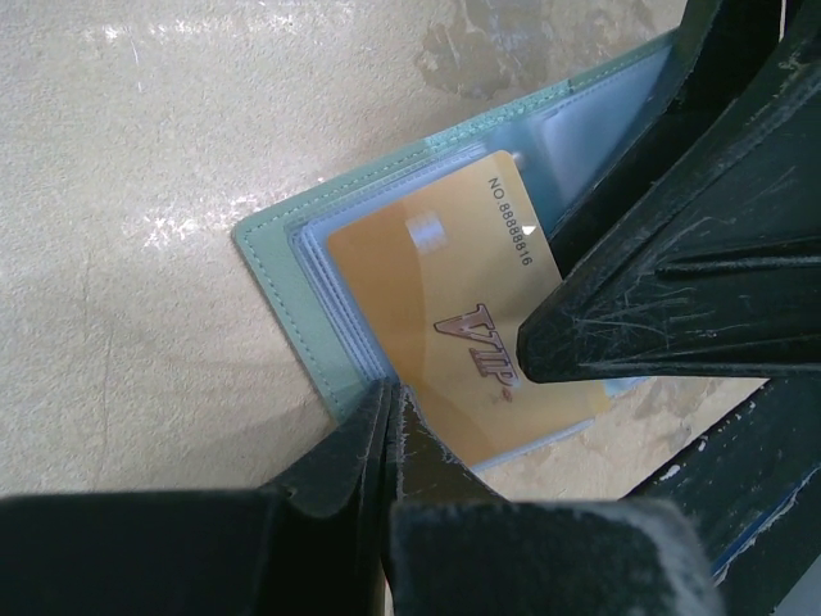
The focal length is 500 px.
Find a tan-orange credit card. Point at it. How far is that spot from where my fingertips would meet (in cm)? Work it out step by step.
Where the fingertips would meet: at (391, 395), depth ≈ 14.8 cm
Tan-orange credit card: at (445, 270), depth ≈ 13.4 cm
Ahead = object depth - fingertip depth = 13.4 - 14.8 = -1.4 cm
Right of the fingertips ≈ 1.5 cm
Down from the fingertips ≈ -3.6 cm
Total distance = sqrt(ahead^2 + right^2 + down^2) = sqrt((-1.4)^2 + 1.5^2 + (-3.6)^2) = 4.1 cm
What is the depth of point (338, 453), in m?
0.092
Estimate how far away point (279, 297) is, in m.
0.137
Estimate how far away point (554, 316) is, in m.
0.108
